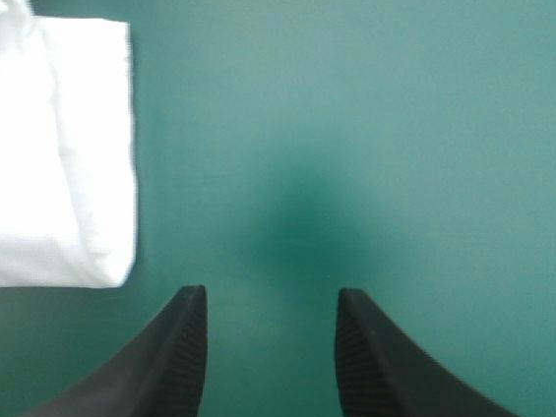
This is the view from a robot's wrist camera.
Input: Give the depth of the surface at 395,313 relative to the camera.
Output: 23 cm
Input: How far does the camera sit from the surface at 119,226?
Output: 23 cm
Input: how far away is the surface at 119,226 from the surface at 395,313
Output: 13 cm
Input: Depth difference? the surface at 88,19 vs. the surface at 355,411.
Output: 12 cm
